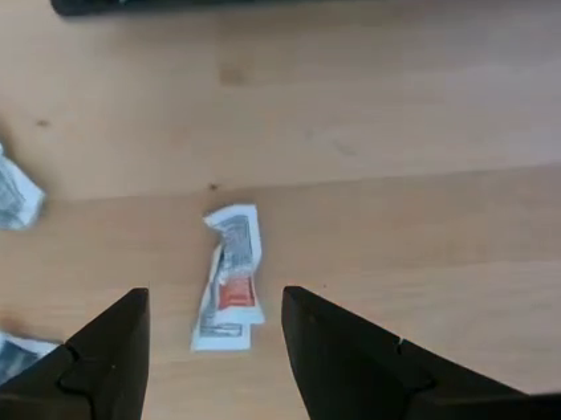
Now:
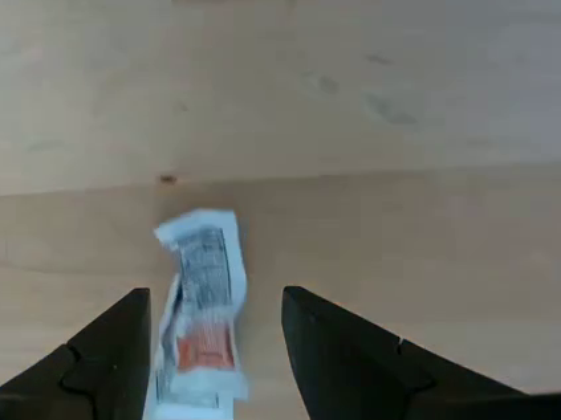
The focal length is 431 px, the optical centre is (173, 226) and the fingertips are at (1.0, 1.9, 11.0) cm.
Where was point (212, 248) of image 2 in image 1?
[241, 228]
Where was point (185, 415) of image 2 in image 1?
[217, 345]
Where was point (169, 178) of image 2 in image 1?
[214, 186]
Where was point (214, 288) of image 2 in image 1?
[241, 253]
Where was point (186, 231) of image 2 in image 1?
[224, 218]
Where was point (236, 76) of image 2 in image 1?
[256, 126]
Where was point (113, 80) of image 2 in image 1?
[180, 127]
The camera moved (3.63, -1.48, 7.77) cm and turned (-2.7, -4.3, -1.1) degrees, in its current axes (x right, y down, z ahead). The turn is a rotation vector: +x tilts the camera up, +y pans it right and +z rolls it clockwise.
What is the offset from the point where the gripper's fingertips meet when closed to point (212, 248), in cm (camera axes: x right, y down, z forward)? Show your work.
Same point in image 1: (241, 228)
Lens distortion: small
Without the rotation = (241, 228) rotated by (2.7, 4.3, 1.1) degrees = (275, 209)
Parallax in x = 275 - 212 = 63 px
Pixels from centre = 275 - 173 = 102 px
Depth = (focal length * move right - pixels from centre * move ahead) / parallax = (431 * 3.63 - 102 * 7.77) / 63 = (1564.53 - 792.54) / 63 = 771.99 / 63 = 12.3 cm
Right of the camera = (x - centre x) * depth / focal length = (212 - 173) * 12.3 / 431 = 1.1 cm
Down from the camera = (y - centre y) * depth / focal length = (248 - 226) * 12.3 / 431 = 0.6 cm
From the fingertips = (right, down, depth) - fingertips = (1.1, 0.6, 12.3) - (1.0, 1.9, 11.0) = (0.1, -1.3, 1.3) cm
Between the fingers? no
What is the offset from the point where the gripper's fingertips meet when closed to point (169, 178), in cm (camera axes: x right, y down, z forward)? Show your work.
Same point in image 1: (214, 186)
Lens distortion: small
Without the rotation = (214, 186) rotated by (2.7, 4.3, 1.1) degrees = (248, 166)
Parallax in x = 248 - 169 = 79 px
Pixels from centre = 248 - 173 = 75 px
Depth = (focal length * move right - pixels from centre * move ahead) / parallax = (431 * 3.63 - 75 * 7.77) / 79 = (1564.53 - 582.75) / 79 = 981.78 / 79 = 12.4 cm
Right of the camera = (x - centre x) * depth / focal length = (169 - 173) * 12.4 / 431 = -0.1 cm
Down from the camera = (y - centre y) * depth / focal length = (178 - 226) * 12.4 / 431 = -1.4 cm
From the fingertips = (right, down, depth) - fingertips = (-0.1, -1.4, 12.4) - (1.0, 1.9, 11.0) = (-1.1, -3.3, 1.4) cm
Between the fingers? no
